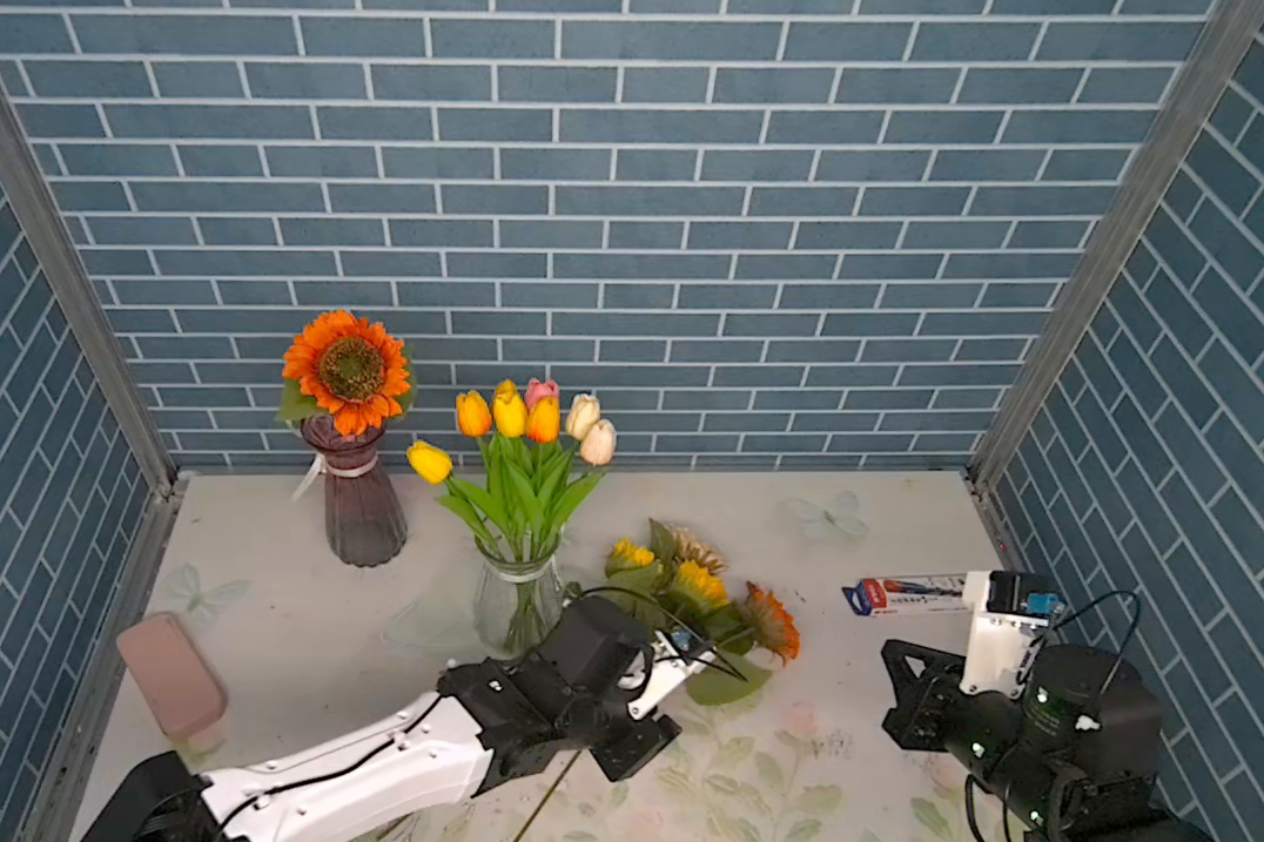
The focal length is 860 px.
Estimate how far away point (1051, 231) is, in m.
0.992
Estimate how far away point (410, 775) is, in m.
0.528
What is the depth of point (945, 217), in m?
0.977
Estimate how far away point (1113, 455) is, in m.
1.003
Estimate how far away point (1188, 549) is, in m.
0.888
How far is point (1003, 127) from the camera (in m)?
0.902
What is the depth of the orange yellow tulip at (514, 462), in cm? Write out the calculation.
Physical size ≈ 18.2 cm
Edges: (507, 379), (521, 546)
Size in pixels = √((521 − 507)² + (546 − 379)²) = 168 px
Distance from the camera = focal length × physical size ÷ size in pixels = 860 × 18.2 ÷ 168 = 93.2 cm
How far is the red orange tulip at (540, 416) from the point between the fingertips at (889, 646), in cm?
38.0
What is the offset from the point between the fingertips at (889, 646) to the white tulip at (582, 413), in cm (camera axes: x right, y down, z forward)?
-25.2, -21.7, 13.9
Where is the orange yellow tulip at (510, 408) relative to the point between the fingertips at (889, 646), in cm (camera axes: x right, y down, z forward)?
-32.3, -22.2, 13.6
